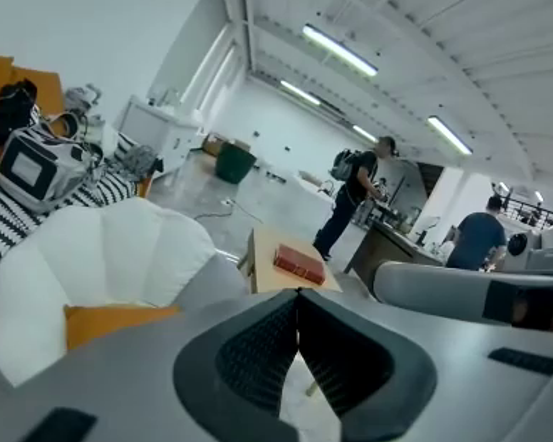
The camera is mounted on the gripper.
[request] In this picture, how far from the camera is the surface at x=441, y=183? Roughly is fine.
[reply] 433 cm
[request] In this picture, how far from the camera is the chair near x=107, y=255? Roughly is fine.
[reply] 69 cm
